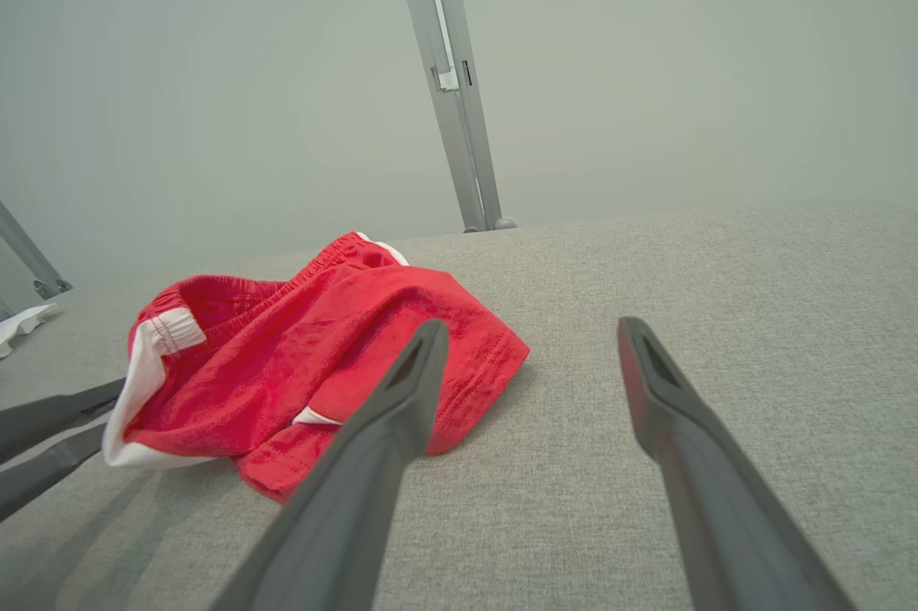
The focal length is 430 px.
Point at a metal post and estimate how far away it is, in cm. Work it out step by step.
Location: (456, 108)
Edge pixels: (435, 112), (480, 101)
Apparent span = √((480 − 435)² + (112 − 101)²) = 46 px
True span ≈ 6.7 cm
Depth = focal length × true span / apparent span = 430 × 6.7 / 46 = 62.6 cm
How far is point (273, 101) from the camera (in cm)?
62.4
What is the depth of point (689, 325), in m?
0.27
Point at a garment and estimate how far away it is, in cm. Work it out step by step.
Location: (308, 360)
Edge pixels: (107, 426), (495, 316)
Apparent span = √((495 − 107)² + (426 − 316)²) = 403 px
True span ≈ 19.5 cm
Depth = focal length × true span / apparent span = 430 × 19.5 / 403 = 20.8 cm
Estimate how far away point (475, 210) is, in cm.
69.4
